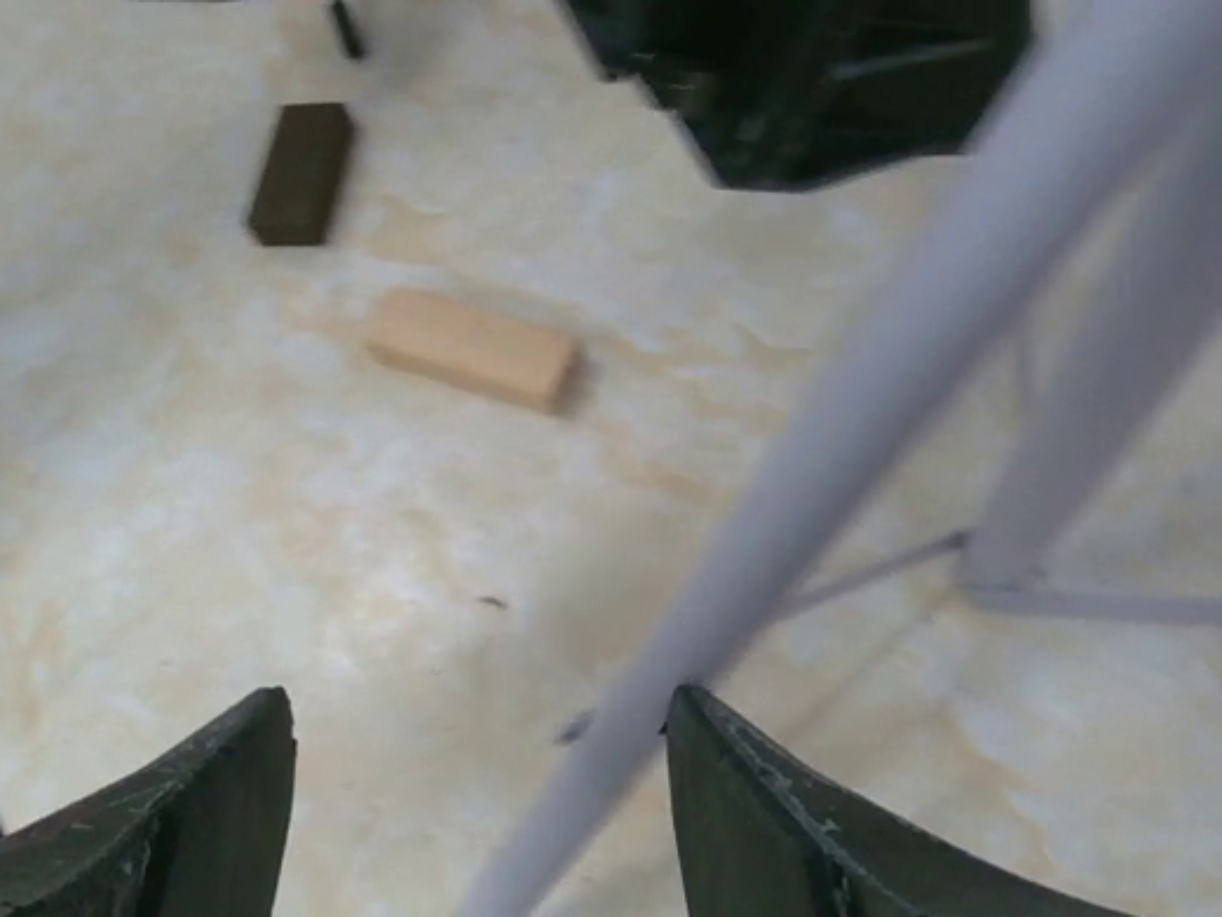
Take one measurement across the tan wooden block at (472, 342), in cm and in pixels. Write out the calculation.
Physical span ≈ 2.9 cm
Edges: (459, 386), (482, 309)
Span in pixels = √((482 − 459)² + (386 − 309)²) = 80 px
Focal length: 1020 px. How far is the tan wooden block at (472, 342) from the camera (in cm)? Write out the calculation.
Distance = focal length × physical span ÷ span in pixels = 1020 × 2.9 ÷ 80 = 37.0 cm
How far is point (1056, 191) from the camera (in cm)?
10.4
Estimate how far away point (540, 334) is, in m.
0.35
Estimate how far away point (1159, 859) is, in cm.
26.3
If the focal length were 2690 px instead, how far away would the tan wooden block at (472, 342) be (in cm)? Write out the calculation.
Distance = focal length × physical span ÷ span in pixels = 2690 × 2.9 ÷ 80 = 97.5 cm
